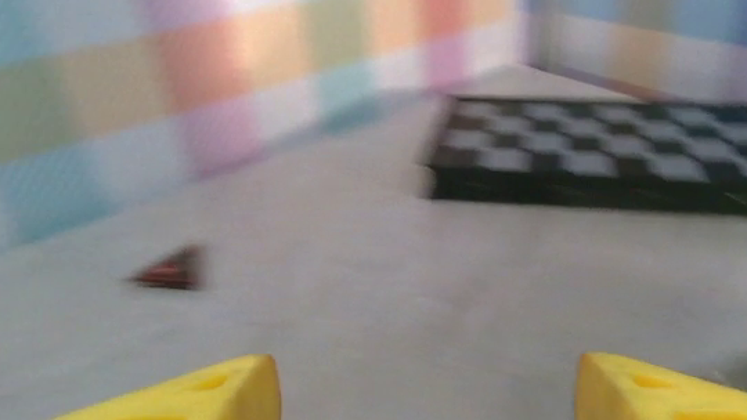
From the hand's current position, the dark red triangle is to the left.
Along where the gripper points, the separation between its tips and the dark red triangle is 316 mm.
